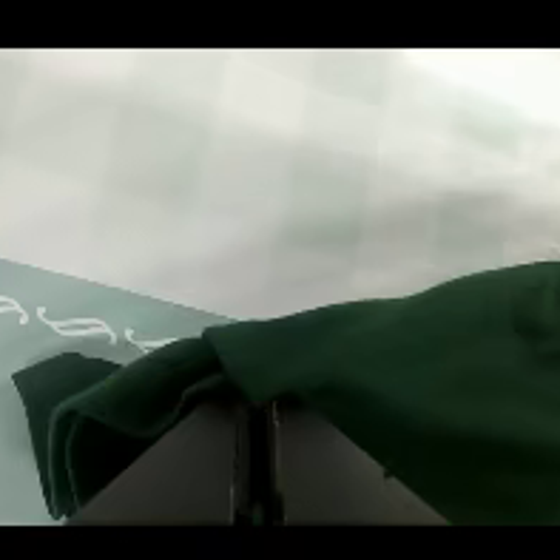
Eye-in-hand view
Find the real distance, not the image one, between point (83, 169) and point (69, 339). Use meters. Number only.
0.069

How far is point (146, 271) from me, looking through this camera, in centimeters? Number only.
27.6

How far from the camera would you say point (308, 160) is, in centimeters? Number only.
31.1

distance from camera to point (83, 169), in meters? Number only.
0.274

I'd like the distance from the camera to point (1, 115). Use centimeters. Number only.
26.7

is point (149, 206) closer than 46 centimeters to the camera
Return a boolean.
True

